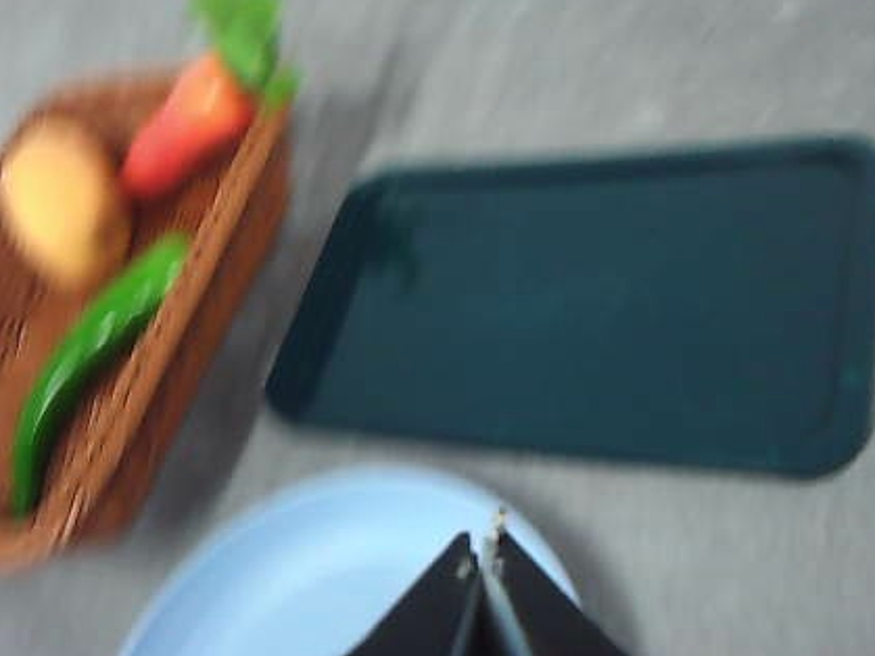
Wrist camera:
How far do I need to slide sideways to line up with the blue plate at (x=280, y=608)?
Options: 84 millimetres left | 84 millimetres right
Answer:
84 millimetres left
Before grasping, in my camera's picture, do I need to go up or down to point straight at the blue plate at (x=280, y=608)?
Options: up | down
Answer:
down
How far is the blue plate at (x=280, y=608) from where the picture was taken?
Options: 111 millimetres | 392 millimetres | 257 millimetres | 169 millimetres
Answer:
392 millimetres
